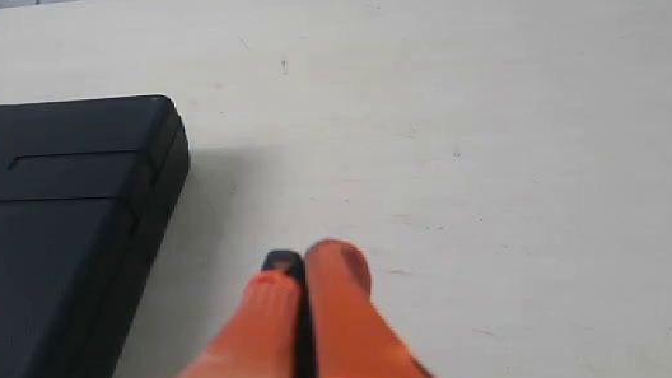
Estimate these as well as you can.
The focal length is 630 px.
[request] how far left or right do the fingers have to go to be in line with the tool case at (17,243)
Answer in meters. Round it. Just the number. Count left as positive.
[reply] +0.13
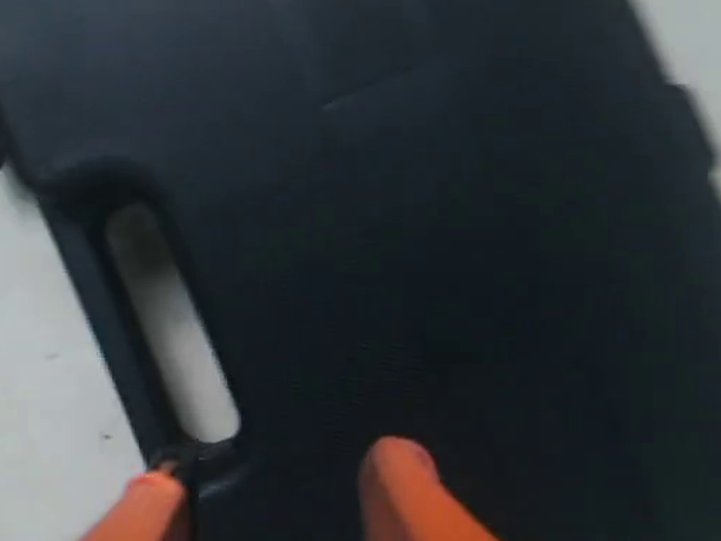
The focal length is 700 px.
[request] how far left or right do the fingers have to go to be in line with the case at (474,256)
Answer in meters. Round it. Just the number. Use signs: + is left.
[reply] -0.06
